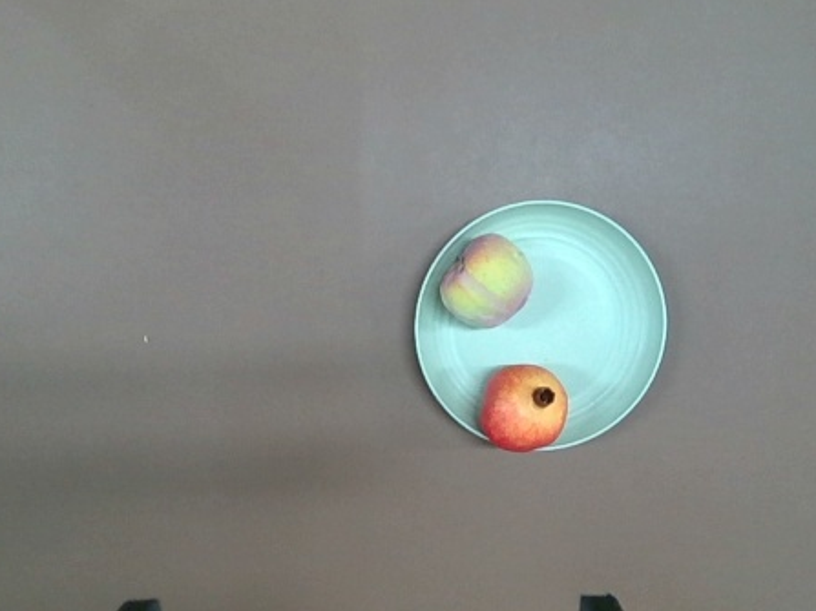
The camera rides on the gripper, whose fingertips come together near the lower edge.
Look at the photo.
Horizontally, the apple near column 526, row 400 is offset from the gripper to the right.
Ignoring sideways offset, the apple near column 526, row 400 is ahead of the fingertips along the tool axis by 42.5 cm.
